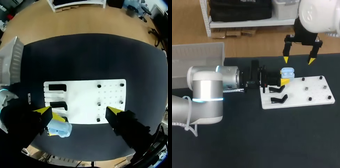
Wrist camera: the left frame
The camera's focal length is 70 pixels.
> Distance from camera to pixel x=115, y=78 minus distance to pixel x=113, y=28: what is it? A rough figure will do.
about -704 millimetres
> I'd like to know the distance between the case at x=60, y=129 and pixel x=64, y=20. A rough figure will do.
about 1620 millimetres
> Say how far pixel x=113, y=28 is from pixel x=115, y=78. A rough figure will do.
about 1253 millimetres
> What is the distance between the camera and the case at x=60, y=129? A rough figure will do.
about 111 millimetres
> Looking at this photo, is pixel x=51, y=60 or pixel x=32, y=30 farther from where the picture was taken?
pixel x=32, y=30
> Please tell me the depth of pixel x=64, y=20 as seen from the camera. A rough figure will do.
about 995 millimetres
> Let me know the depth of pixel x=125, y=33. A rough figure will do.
about 929 millimetres
